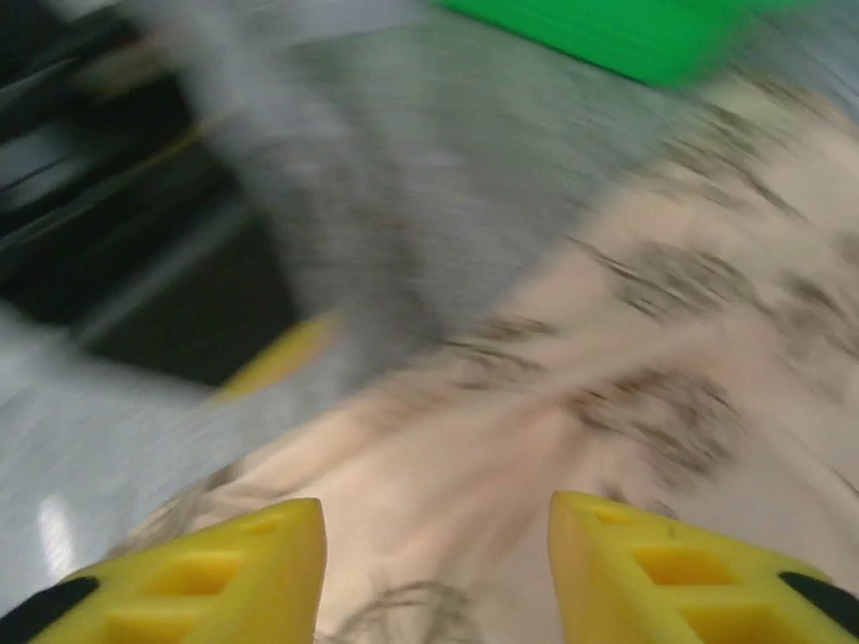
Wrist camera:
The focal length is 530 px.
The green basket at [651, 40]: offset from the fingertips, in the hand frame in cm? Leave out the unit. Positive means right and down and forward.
14.6, -9.4, 32.1
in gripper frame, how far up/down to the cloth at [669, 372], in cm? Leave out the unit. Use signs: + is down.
7.0
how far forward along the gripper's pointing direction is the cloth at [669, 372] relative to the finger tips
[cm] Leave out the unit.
17.0
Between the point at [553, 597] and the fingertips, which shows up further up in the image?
the fingertips
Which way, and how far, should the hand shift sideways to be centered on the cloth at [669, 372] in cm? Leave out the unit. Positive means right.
12.6
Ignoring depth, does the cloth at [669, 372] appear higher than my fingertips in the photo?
yes
